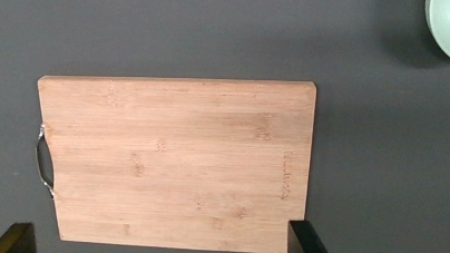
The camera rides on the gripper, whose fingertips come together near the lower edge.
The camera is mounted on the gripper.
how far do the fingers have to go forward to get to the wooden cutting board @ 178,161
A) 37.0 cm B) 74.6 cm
A
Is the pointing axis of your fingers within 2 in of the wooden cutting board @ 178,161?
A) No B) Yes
A
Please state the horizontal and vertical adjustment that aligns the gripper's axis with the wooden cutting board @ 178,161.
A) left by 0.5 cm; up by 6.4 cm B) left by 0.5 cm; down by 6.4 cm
B
